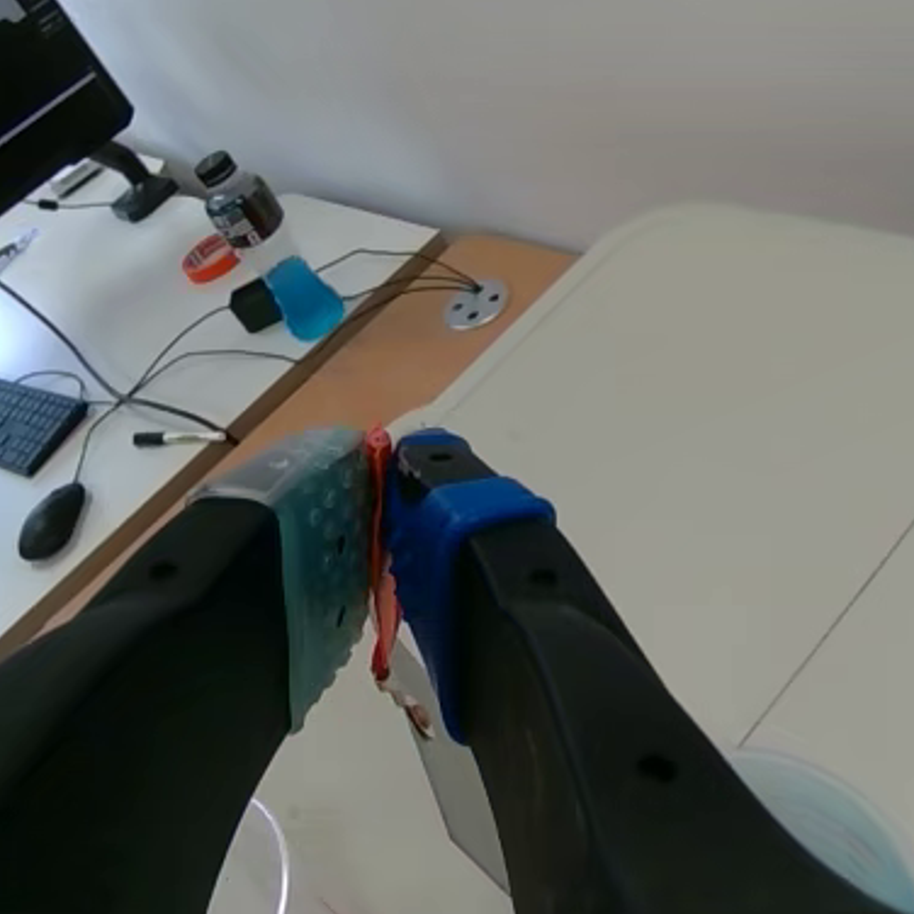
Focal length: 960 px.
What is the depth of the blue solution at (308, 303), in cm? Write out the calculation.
Actual span ≈ 9.1 cm
Endpoints: (282, 264), (328, 332)
Span in the image = √((328 - 282)² + (332 - 264)²) = 82 px
Depth = focal length × actual span / span in the image = 960 × 9.1 / 82 = 106.5 cm
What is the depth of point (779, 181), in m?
0.725
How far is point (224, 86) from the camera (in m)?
1.308
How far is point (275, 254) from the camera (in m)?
1.005
